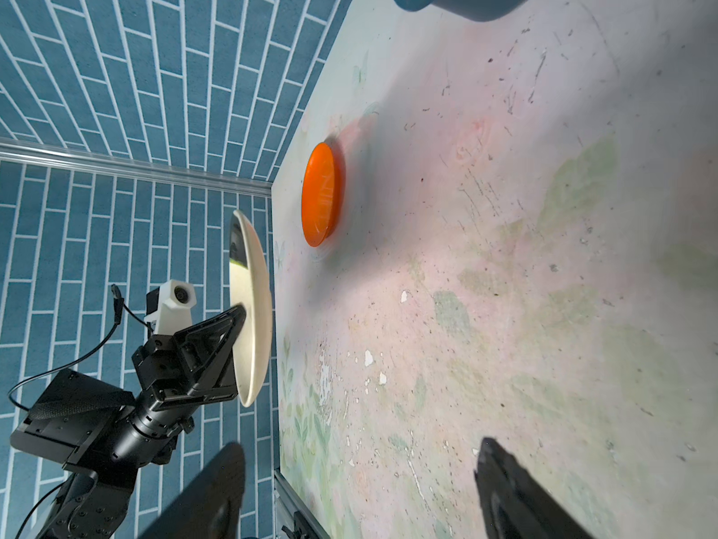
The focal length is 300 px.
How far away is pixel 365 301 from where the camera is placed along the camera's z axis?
1.227 ft

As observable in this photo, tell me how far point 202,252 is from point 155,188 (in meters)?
0.190

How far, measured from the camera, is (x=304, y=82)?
0.595m

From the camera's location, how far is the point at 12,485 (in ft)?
1.777

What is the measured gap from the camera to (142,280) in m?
0.722

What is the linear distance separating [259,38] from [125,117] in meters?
0.346

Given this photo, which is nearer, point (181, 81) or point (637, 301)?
point (637, 301)

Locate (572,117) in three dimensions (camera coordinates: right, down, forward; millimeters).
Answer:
(120, -79, 176)

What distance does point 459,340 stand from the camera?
0.240 meters

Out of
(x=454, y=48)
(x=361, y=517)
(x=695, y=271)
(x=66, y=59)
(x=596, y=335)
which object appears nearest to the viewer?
(x=695, y=271)

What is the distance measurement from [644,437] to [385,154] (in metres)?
0.299

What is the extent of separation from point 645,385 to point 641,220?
0.072 meters

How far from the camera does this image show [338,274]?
1.468 feet

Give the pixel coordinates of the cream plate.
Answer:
(250, 303)

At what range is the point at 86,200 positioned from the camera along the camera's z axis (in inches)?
27.91

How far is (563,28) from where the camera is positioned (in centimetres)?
18.3

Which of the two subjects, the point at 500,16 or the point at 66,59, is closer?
the point at 500,16

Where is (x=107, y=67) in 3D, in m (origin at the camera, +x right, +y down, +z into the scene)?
(-0.429, -0.321, 0.524)
